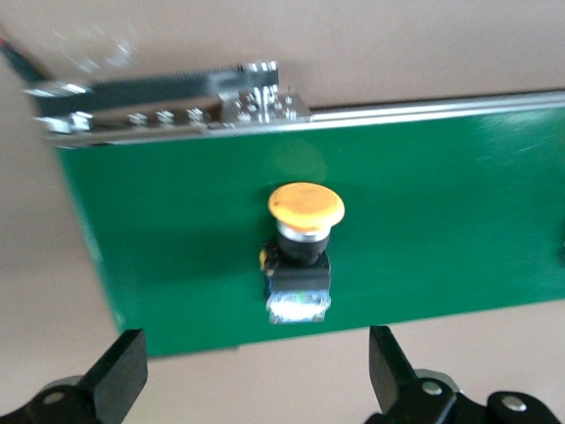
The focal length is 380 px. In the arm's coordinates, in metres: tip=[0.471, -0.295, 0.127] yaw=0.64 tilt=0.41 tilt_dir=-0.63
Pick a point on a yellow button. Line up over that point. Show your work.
Yellow button: at (306, 206)
Where the gripper would land: (251, 246)
Gap right in the image ≈ 0.030 m
Gap up in the image ≈ 0.032 m
Image right, in the arm's axes = (cos(yaw), sin(yaw)) = (cos(0.64), sin(0.64)) = (0.802, 0.597)
Image up, in the arm's axes = (-sin(yaw), cos(yaw)) = (-0.597, 0.802)
Move = gap right · image right + gap up · image up = 0.030 · (0.802, 0.597) + 0.032 · (-0.597, 0.802) = (0.005, 0.044) m
Target = tip + move = (0.471, -0.295) + (0.005, 0.044) = (0.476, -0.251) m
Length of the move = √(0.005² + 0.044²) = 0.044 m
Lined up already (within 0.02 m)? 0.044 ≥ 0.02, so no
